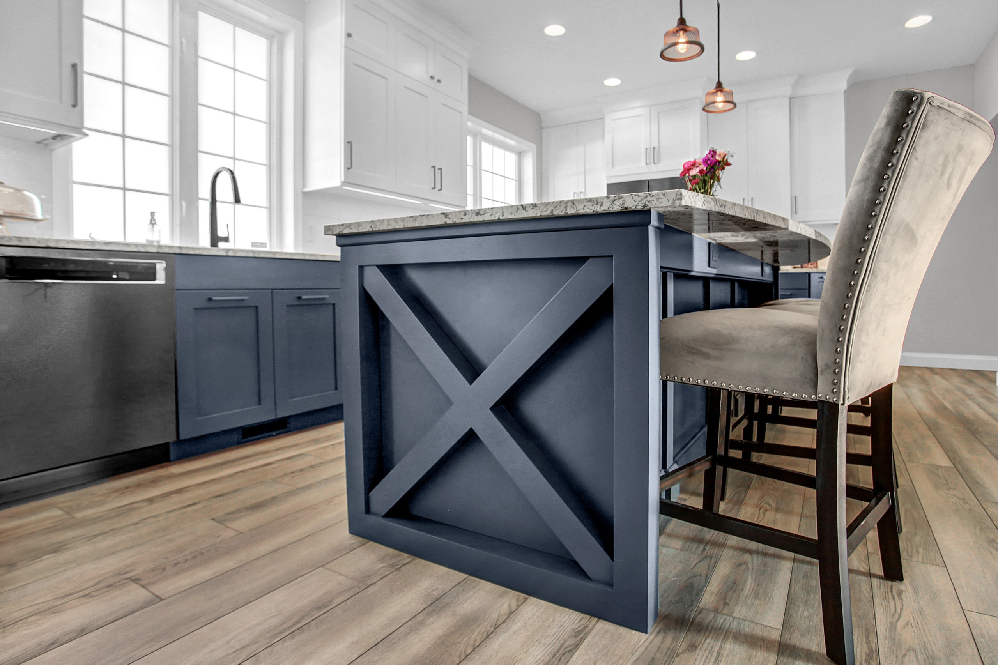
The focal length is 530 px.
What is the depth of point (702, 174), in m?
2.180
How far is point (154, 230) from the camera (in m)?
2.568
